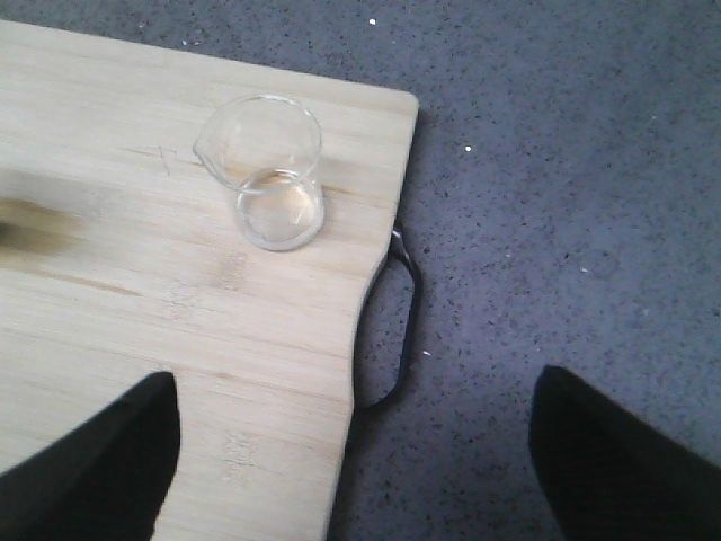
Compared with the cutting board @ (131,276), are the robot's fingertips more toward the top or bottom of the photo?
bottom
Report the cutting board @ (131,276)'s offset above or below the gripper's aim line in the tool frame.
down: 2.9 centimetres
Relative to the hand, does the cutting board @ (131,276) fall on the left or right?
left
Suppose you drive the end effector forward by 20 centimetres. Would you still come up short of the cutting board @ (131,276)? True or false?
false
